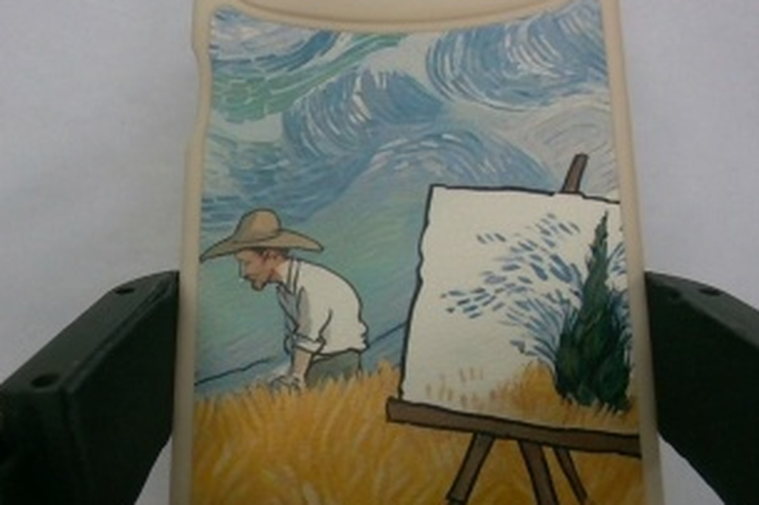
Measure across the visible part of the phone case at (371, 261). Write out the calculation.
True size ≈ 7.0 cm
Edge pixels: (185, 261), (640, 261)
Size in pixels = 640 - 185 = 455 px
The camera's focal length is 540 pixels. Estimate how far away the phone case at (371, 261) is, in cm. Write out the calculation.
Depth = focal length * true size / size in pixels = 540 * 7.0 / 455 = 8.3 cm
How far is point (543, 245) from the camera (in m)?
0.082
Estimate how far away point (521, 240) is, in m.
0.082
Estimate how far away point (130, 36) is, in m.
0.140
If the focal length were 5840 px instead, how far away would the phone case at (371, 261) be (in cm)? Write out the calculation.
Depth = focal length * true size / size in pixels = 5840 * 7.0 / 455 = 89.8 cm
